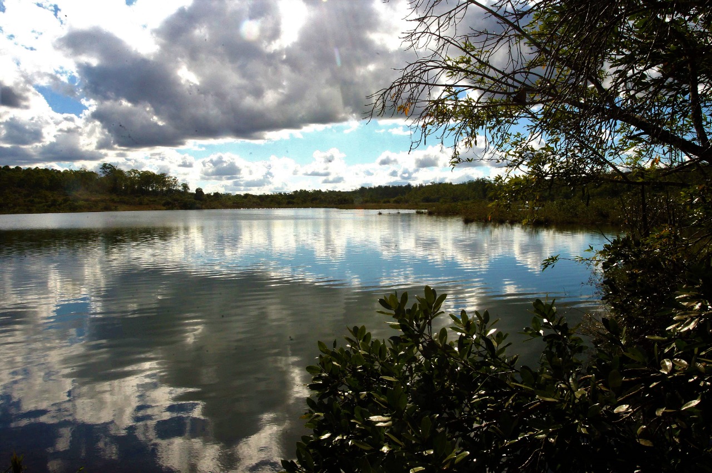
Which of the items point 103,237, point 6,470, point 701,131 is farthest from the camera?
point 103,237

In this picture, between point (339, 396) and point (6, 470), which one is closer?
point (339, 396)

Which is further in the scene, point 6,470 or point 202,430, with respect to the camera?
point 202,430

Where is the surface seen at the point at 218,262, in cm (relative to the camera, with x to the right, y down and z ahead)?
(-533, 103, 1714)

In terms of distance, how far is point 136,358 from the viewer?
283 inches

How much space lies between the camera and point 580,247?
19906mm

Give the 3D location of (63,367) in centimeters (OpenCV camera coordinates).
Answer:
(-459, 206, 692)

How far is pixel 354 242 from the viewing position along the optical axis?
23.9m

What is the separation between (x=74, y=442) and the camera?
487 centimetres

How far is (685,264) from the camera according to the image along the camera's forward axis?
4.18m

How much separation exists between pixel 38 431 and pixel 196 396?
174 centimetres

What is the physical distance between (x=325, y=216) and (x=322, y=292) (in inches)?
2054

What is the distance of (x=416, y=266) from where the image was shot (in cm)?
1584

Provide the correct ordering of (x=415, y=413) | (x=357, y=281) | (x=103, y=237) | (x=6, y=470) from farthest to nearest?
1. (x=103, y=237)
2. (x=357, y=281)
3. (x=6, y=470)
4. (x=415, y=413)

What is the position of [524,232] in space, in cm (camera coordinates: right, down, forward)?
(1102, -27, 2888)

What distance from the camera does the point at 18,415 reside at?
5.40 m

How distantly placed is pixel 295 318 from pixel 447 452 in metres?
7.75

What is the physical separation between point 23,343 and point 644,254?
982 centimetres

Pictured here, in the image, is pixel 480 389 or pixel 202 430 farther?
pixel 202 430

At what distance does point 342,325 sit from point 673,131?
252 inches

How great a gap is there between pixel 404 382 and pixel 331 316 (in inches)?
273

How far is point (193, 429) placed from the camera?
16.8 ft

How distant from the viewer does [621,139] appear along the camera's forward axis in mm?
4066
